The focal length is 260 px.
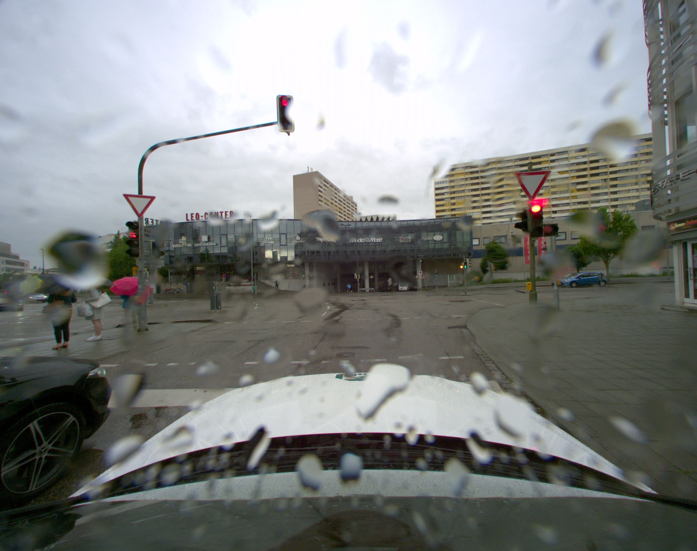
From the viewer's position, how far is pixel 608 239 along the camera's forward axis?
31.6 meters

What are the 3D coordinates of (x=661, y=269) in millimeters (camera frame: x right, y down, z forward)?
(42478, -637, 35896)

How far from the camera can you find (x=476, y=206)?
684 cm

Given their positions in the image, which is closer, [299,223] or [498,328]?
[498,328]

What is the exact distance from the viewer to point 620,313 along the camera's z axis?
27.2ft

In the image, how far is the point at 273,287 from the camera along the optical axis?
1867 inches

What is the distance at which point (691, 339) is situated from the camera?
5132 millimetres

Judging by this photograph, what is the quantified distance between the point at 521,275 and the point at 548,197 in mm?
51129

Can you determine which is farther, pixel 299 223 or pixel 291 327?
pixel 299 223

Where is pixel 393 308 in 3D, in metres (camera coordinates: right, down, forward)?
(1.93, 1.67, 12.69)

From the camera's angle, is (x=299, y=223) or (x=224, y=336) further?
(x=299, y=223)

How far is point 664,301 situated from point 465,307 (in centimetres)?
798

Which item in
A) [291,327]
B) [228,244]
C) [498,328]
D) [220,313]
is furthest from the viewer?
[228,244]

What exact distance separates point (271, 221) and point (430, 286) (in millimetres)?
32254

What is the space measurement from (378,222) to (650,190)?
38616mm

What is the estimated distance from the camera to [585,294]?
17.1 m

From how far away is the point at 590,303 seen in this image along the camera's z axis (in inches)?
462

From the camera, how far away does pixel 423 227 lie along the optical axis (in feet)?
155

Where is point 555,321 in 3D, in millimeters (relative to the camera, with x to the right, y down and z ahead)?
(5898, 1360, 7595)

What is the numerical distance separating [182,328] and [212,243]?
38.9m

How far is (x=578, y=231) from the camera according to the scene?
153 ft

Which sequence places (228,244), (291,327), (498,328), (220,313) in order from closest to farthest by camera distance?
(498,328)
(291,327)
(220,313)
(228,244)

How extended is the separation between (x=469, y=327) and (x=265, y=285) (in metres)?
43.7
